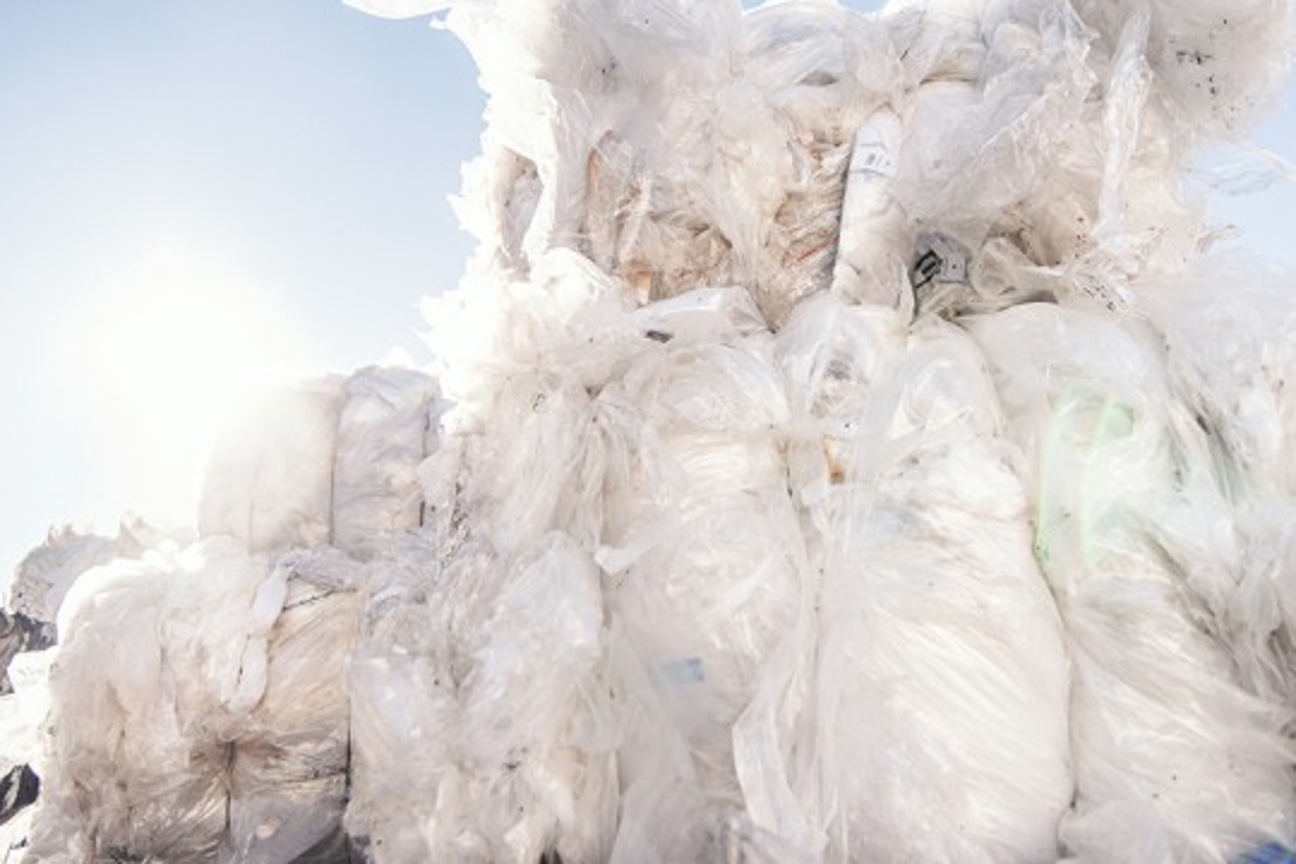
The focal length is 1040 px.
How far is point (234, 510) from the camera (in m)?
4.092
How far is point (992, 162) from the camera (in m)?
3.121
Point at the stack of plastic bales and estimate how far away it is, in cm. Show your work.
Position in the image: (236, 646)
Opposite edges: (121, 858), (385, 368)
Apparent span = √((385 − 121)² + (858 − 368)²) = 557 px
Real span ≈ 190.0 cm
Depth = focal length × real span / apparent span = 1040 × 190.0 / 557 = 354.8 cm
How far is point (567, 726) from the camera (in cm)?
261.0
